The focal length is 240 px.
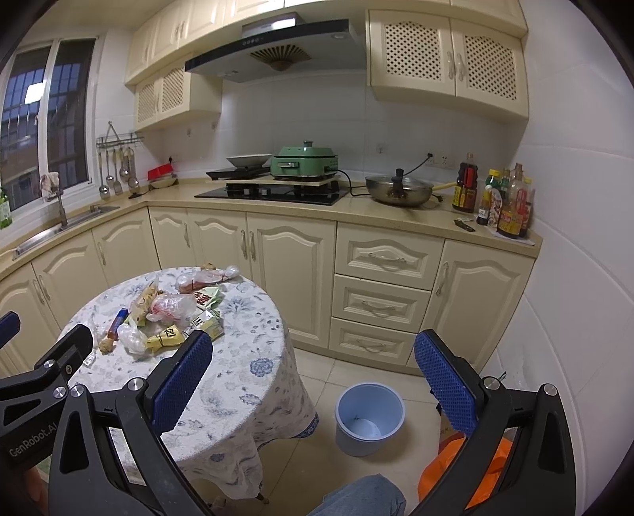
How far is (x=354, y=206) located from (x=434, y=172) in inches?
22.39

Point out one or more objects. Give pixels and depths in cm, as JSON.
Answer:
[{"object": "whole pale-blue plastic bucket", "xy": [369, 419], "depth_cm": 84.4}]

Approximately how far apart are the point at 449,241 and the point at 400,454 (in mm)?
841

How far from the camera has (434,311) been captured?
864 mm

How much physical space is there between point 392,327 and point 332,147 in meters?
0.96

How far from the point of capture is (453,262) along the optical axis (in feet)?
2.50

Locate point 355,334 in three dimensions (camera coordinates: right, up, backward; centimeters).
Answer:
(19.7, -32.9, -104.5)

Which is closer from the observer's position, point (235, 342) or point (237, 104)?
point (235, 342)

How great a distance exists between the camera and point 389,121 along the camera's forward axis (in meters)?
1.07

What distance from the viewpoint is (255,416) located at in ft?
0.91

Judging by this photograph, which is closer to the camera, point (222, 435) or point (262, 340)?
point (222, 435)

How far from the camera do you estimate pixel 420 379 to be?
3.386 feet

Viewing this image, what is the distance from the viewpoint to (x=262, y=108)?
1.26m

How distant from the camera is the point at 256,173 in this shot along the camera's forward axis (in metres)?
1.09

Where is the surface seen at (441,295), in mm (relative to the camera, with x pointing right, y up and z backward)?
(492, -129, -826)

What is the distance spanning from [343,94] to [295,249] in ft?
2.90

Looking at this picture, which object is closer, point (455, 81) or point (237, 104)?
point (455, 81)

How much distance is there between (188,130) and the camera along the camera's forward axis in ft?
4.87
